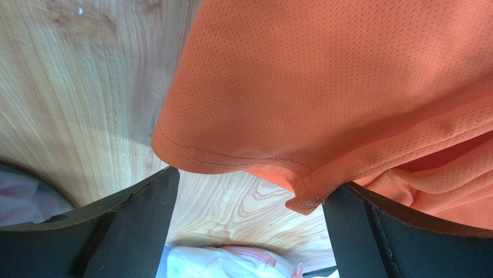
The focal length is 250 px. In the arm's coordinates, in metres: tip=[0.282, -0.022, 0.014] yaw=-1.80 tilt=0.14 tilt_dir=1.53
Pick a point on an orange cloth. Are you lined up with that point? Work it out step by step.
Orange cloth: at (331, 93)
Going straight down, the gripper lands at: (248, 173)
Gap right in the picture ≈ 0.033 m
Gap up in the picture ≈ 0.062 m
Picture right, in the arm's axes = (cos(yaw), sin(yaw)) = (cos(-1.80), sin(-1.80)) = (-0.227, -0.974)
Picture up, in the arm's axes = (-sin(yaw), cos(yaw)) = (0.974, -0.227)
Move = gap right × picture right + gap up × picture up = 0.033 × (-0.227, -0.974) + 0.062 × (0.974, -0.227) = (0.053, -0.046) m
Target = tip + move = (0.282, -0.022) + (0.053, -0.046) = (0.335, -0.068) m
Distance to move = √(0.053² + (-0.046)²) = 0.070 m
Lined up (within 0.02 m)? 0.070 ≥ 0.02, so no
